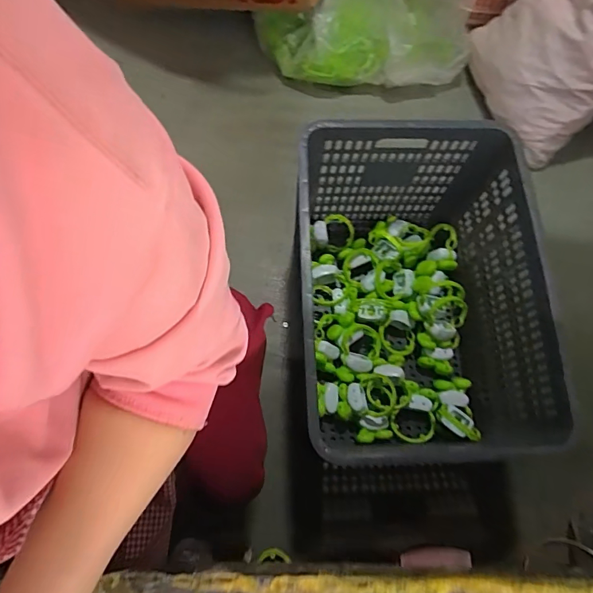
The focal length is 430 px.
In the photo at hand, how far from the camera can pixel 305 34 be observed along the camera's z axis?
124.1cm

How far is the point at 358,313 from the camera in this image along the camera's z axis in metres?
1.029

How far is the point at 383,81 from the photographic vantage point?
125.5 cm

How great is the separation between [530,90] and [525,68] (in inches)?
2.20

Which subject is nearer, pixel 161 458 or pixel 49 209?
pixel 49 209

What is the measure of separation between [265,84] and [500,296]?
0.904 m

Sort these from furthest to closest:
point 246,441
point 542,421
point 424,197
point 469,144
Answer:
point 424,197 > point 469,144 > point 542,421 > point 246,441

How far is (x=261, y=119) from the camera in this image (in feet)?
4.114

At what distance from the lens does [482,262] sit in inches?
36.74

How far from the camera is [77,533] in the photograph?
236mm

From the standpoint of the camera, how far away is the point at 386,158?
910 mm

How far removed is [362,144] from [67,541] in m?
0.799

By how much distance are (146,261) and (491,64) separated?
52.24 inches

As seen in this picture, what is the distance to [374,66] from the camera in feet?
4.082

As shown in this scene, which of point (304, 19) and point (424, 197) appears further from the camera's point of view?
point (304, 19)

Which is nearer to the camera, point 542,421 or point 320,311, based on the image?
point 542,421

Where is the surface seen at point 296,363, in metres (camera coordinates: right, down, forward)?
(0.001, 0.158, 1.026)

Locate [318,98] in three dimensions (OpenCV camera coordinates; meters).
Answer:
(0.066, -0.594, 1.297)

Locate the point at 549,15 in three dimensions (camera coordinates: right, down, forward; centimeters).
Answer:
(61.7, -68.5, 105.4)

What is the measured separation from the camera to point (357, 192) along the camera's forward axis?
1031 millimetres

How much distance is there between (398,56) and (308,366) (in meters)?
0.959

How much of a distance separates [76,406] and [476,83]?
1.362 meters

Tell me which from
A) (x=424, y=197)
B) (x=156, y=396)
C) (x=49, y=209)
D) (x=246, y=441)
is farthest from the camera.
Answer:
(x=424, y=197)
